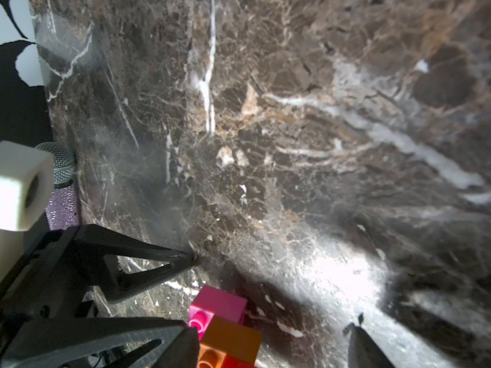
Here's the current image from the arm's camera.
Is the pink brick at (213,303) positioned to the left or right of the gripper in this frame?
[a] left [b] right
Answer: a
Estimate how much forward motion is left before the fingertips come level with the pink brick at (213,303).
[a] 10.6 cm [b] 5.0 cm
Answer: b
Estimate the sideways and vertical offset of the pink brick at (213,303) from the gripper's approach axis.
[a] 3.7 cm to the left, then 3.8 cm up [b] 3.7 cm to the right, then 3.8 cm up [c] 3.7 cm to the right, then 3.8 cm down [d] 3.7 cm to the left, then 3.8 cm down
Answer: d
